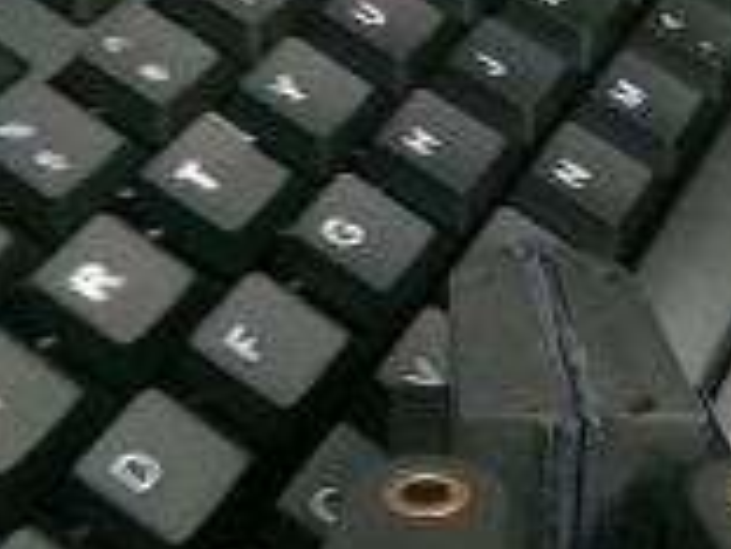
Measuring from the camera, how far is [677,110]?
0.488 feet

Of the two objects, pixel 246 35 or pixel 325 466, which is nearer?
pixel 325 466

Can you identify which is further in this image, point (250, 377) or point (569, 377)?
point (250, 377)

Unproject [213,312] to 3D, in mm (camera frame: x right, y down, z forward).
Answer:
(-18, 5, 126)

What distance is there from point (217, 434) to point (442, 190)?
4.5 centimetres

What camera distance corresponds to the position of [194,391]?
0.392 ft

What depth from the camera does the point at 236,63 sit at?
0.477ft

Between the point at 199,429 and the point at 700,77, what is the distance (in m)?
0.10

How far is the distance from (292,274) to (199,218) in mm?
13

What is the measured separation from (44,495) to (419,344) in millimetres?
45

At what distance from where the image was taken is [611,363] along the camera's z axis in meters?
0.08

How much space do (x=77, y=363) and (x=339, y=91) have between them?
50 millimetres

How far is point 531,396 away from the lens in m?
0.07

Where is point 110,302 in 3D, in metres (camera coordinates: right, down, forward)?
(-0.029, 0.003, 0.120)

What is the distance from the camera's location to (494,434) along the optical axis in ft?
0.24

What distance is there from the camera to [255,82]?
139 millimetres

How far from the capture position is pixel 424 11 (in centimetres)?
15.1

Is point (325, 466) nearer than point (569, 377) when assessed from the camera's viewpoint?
No

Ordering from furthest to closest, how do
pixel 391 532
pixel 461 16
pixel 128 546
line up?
pixel 461 16, pixel 128 546, pixel 391 532

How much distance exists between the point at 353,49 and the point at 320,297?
0.132 feet

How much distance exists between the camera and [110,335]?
0.386 feet

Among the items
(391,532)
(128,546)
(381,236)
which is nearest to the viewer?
(391,532)

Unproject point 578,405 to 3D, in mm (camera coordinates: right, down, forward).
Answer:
(16, 10, 74)
